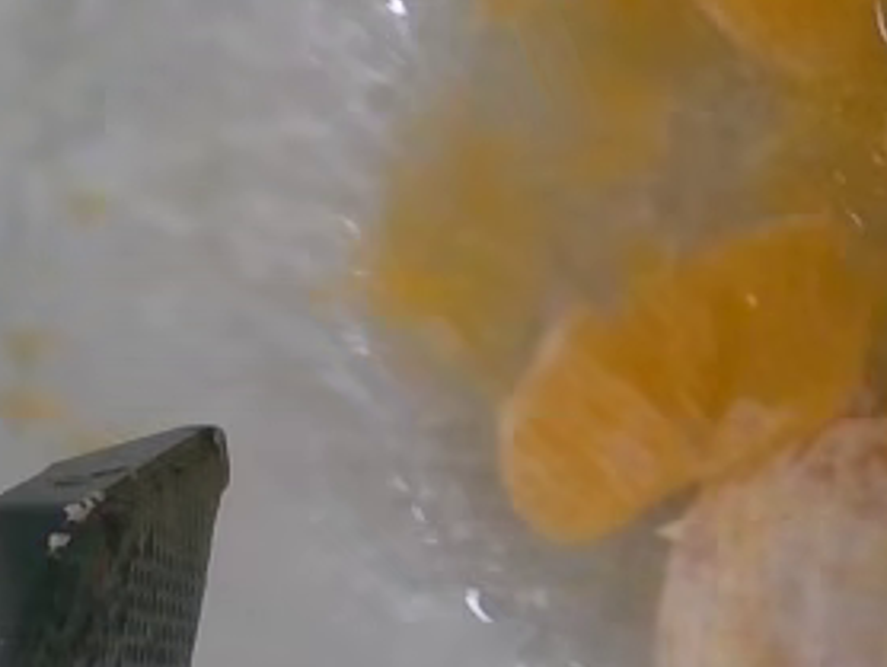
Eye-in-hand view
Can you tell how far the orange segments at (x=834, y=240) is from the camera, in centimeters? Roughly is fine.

13 cm

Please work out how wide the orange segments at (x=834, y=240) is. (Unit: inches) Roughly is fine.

1 in

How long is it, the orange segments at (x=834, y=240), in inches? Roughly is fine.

2 in

